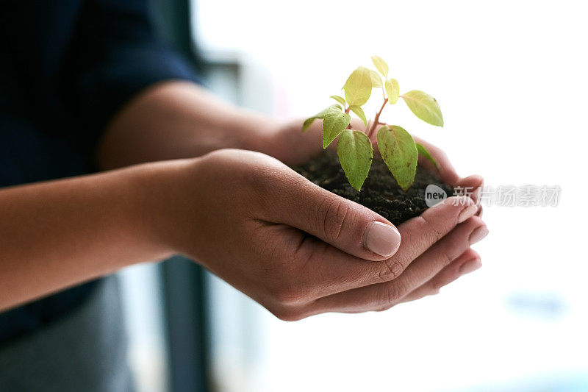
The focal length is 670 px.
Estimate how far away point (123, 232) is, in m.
0.385
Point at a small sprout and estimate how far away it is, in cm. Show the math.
Pixel: (386, 135)
Opposite edges: (343, 85), (415, 173)
Size in pixels = sqrt((415 - 343)^2 + (173 - 85)^2) = 114 px
Physical size: about 5.8 cm
Depth = focal length * physical size / size in pixels = 670 * 5.8 / 114 = 34.1 cm
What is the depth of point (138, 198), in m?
0.382
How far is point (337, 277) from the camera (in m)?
0.338
